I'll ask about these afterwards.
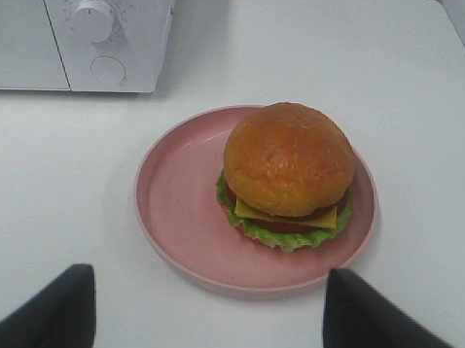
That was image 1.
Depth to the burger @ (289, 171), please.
13.6 inches
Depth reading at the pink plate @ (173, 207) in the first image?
17.1 inches
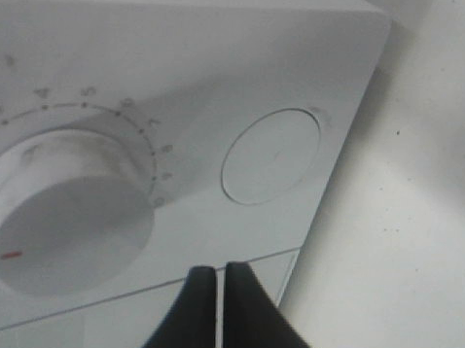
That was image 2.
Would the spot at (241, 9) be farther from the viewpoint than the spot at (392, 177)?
no
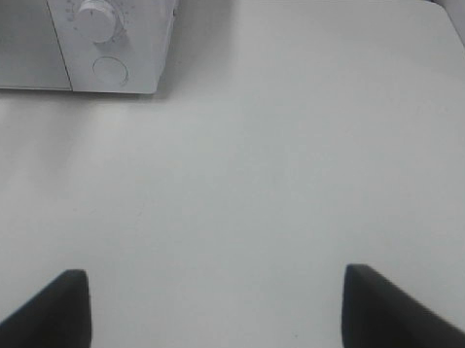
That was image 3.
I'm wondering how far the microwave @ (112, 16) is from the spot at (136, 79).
3.2 inches
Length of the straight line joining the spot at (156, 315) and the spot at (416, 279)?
8.2 inches
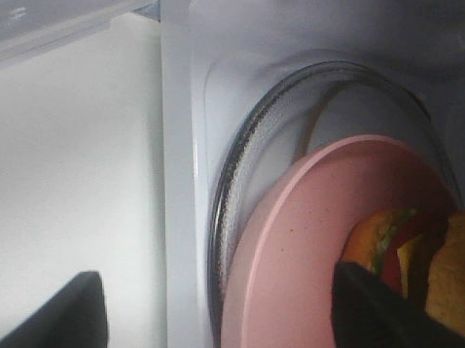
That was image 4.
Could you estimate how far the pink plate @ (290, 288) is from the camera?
10.1 inches
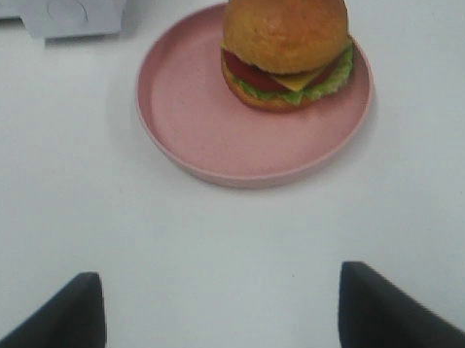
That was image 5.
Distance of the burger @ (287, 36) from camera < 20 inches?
yes
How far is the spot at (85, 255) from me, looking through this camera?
14.9 inches
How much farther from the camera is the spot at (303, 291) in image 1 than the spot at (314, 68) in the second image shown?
9.1 inches
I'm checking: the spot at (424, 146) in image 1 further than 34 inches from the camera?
no
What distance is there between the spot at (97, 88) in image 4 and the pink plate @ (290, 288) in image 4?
5.8 inches
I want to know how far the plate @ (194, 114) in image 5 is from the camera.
17.6 inches
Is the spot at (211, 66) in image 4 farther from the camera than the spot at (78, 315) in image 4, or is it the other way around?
the spot at (211, 66) in image 4
